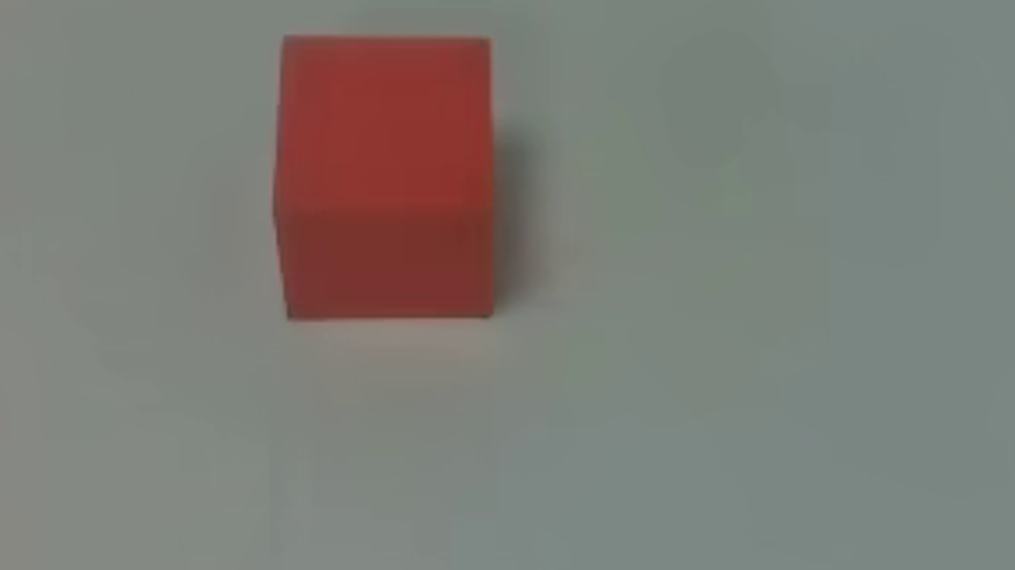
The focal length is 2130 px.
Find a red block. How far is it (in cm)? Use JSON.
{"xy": [383, 194], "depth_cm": 38.8}
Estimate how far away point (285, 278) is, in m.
0.40
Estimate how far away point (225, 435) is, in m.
0.40
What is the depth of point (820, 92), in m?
0.46
